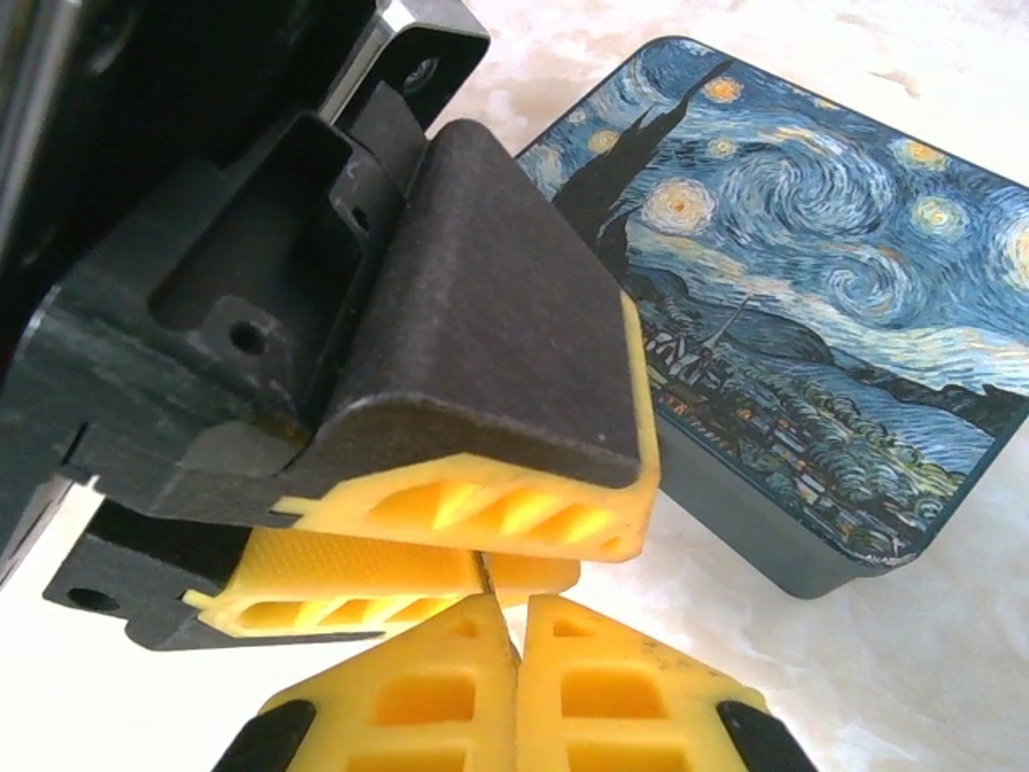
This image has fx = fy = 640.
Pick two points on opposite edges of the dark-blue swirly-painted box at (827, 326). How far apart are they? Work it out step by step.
True span ≈ 17.4 cm
Opposite edges: (563, 114), (992, 458)
Span in the image = sqrt((992 - 563)^2 + (458 - 114)^2) = 550 px
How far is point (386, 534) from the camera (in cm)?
7.1
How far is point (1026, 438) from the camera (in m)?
0.230
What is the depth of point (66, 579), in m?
0.075
